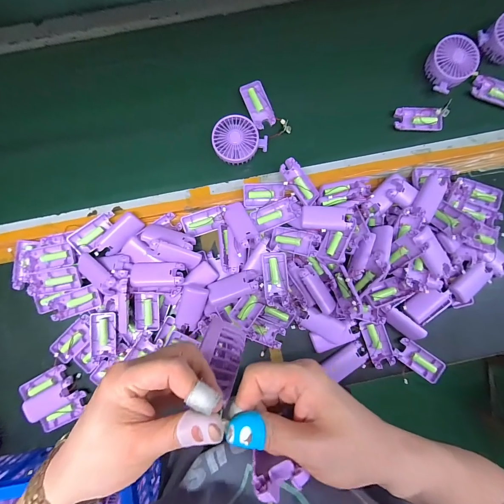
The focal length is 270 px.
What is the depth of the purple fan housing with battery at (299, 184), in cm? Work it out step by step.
Edge pixels: (284, 162), (314, 203)
Physical span ≈ 9.7 cm
Apparent span = √((314 − 284)² + (203 − 162)²) = 51 px
Distance = focal length × physical span ÷ apparent span = 270 × 9.7 ÷ 51 = 51.4 cm
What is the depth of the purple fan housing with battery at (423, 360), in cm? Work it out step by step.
Edge pixels: (399, 341), (443, 372)
Physical span ≈ 10.5 cm
Apparent span = √((443 − 399)² + (372 − 341)²) = 54 px
Distance = focal length × physical span ÷ apparent span = 270 × 10.5 ÷ 54 = 52.5 cm
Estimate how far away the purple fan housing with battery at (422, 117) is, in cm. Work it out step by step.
Edge pixels: (393, 122), (449, 113)
Physical span ≈ 11.3 cm
Apparent span = √((449 − 393)² + (122 − 113)²) = 57 px
Distance = focal length × physical span ÷ apparent span = 270 × 11.3 ÷ 57 = 53.5 cm
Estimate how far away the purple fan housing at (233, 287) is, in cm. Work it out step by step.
Edge pixels: (208, 300), (259, 277)
Physical span ≈ 10.4 cm
Apparent span = √((259 − 208)² + (300 − 277)²) = 56 px
Distance = focal length × physical span ÷ apparent span = 270 × 10.4 ÷ 56 = 50.1 cm
